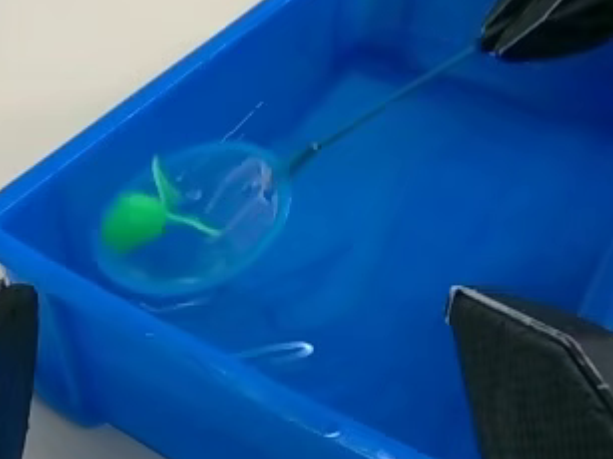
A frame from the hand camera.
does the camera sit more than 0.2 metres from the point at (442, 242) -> Yes.
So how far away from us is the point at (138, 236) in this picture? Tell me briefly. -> Around 0.280 metres.
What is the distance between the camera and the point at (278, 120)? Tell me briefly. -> Somewhere near 0.371 metres.
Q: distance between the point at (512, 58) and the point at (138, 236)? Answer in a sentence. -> They're about 0.139 metres apart.
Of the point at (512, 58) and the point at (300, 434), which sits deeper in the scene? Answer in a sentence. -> It would be the point at (512, 58).
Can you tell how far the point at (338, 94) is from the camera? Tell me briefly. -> About 0.413 metres from the camera.
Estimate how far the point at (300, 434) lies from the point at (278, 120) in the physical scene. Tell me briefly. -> About 0.209 metres, straight-line.
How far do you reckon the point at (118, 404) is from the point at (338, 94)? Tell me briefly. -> Just about 0.228 metres.
